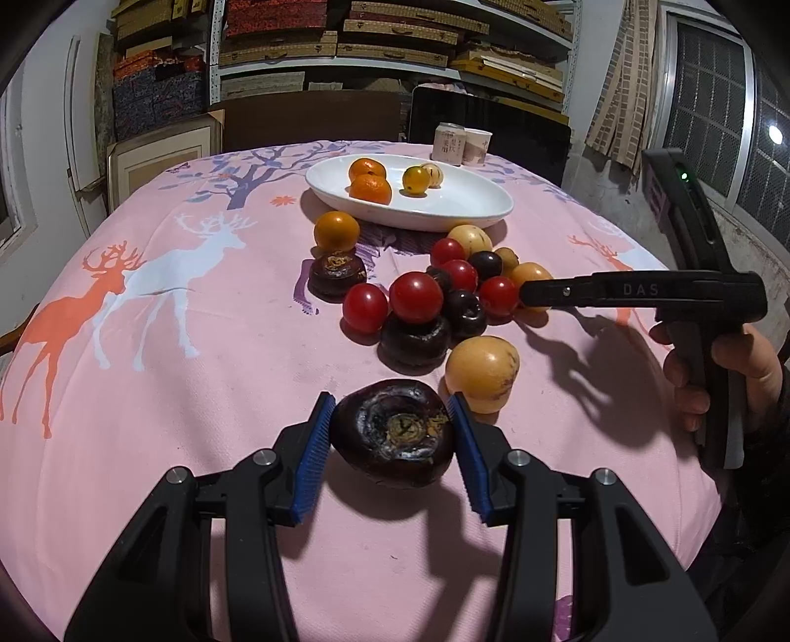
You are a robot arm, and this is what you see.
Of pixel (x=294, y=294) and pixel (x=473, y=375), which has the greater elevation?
pixel (x=473, y=375)
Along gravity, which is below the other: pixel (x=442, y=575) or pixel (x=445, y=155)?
pixel (x=442, y=575)
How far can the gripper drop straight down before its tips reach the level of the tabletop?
2.0 cm
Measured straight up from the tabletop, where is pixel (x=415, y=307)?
3.4 cm
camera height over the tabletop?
13.4 cm
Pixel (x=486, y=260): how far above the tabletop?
2.4 cm
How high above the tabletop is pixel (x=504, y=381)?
2.9 cm
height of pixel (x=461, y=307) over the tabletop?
2.3 cm
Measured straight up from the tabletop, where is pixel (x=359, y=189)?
3.5 cm
